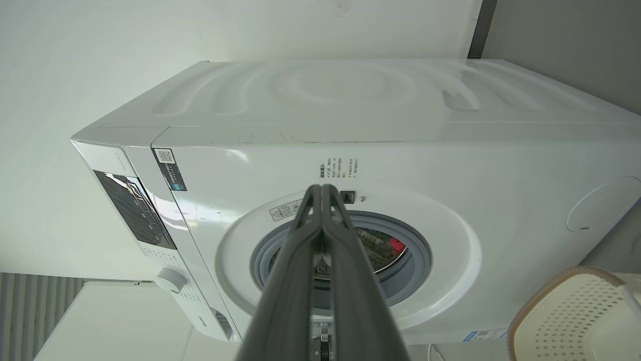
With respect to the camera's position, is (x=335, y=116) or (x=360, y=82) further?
(x=360, y=82)

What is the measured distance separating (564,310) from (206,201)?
64.0 centimetres

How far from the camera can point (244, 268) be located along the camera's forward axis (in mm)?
475

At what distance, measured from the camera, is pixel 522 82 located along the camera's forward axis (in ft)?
1.650

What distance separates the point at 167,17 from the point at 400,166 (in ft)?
2.738

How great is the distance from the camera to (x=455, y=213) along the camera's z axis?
362 mm

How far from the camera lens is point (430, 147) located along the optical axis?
296mm

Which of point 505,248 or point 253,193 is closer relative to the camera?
point 253,193

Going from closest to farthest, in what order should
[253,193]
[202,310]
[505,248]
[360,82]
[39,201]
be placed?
[253,193] → [505,248] → [360,82] → [202,310] → [39,201]

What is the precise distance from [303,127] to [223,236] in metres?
0.216

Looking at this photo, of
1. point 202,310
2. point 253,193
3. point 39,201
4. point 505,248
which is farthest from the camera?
point 39,201

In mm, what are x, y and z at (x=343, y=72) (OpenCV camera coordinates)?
(58, -245, 576)

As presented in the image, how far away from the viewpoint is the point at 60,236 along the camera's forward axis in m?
1.328

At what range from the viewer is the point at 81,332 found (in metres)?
1.258

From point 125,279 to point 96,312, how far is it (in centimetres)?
21.3

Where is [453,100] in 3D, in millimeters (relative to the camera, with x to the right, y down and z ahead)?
(226, -130, 412)

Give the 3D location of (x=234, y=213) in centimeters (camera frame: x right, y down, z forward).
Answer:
(-12.2, 5.1, 36.0)

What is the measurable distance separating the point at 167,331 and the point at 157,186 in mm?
1347

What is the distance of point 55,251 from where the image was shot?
4.654 feet

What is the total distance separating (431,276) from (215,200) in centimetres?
43.1

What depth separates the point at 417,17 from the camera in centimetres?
72.4

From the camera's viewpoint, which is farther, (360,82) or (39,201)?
(39,201)

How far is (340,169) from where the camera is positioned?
0.313 meters
